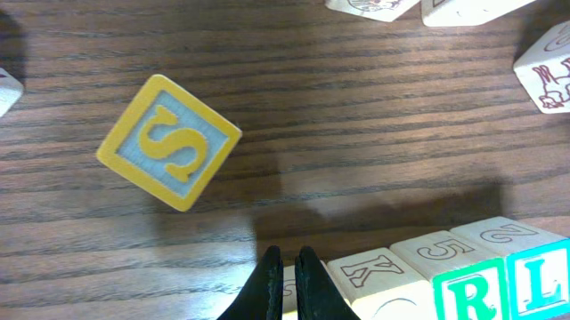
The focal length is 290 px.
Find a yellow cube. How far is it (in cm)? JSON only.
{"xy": [171, 140], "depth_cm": 8.2}
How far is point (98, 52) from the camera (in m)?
0.10
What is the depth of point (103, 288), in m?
0.11
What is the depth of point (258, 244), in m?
0.12
